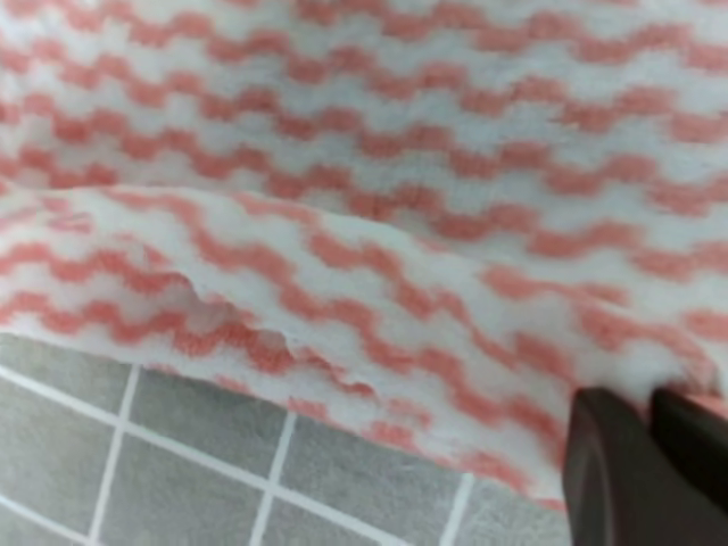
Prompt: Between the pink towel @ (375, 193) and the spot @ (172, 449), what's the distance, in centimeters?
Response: about 9.7 cm

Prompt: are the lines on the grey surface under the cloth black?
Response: No, the lines on the grey surface are white.

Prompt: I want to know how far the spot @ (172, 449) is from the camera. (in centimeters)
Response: about 19.9 cm

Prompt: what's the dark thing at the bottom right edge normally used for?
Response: gripping and holding objects

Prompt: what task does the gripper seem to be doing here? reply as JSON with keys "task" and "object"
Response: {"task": "gripping or folding fabric", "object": "patterned cloth"}

